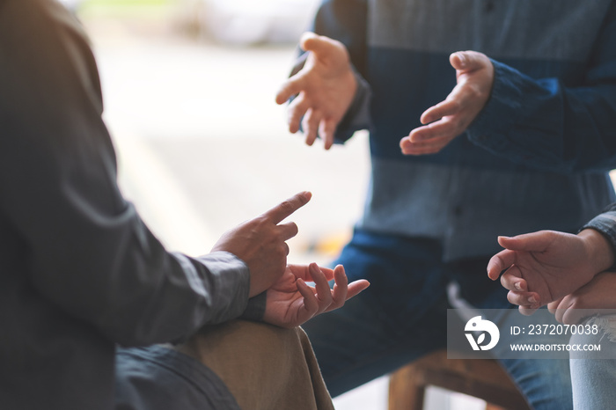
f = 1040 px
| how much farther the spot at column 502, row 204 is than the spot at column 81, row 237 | 0.75 m |
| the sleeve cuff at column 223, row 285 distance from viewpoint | 1.49 m |
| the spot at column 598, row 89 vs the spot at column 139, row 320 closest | the spot at column 139, row 320 |
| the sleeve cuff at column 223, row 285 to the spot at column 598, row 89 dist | 0.85 m |
